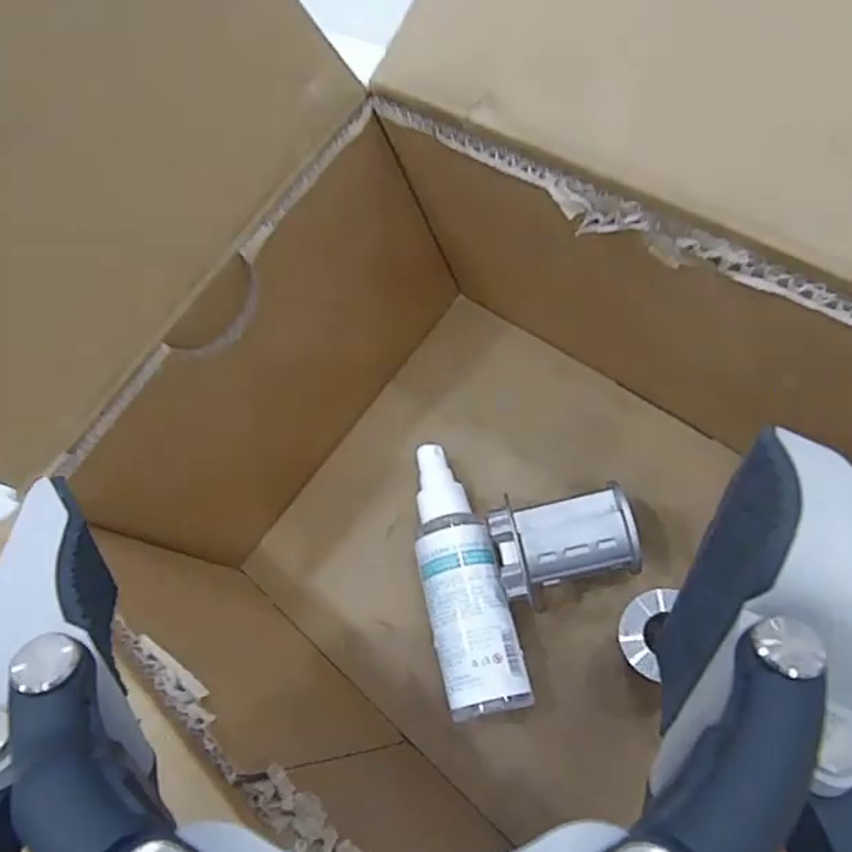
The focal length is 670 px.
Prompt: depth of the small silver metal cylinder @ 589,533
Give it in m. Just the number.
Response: 0.306

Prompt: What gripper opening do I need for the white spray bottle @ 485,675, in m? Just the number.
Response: 0.036

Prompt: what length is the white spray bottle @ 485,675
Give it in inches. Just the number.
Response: 5.3

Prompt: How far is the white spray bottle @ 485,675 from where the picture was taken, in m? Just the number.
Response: 0.297

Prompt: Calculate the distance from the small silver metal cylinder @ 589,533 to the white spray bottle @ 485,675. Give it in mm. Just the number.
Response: 78

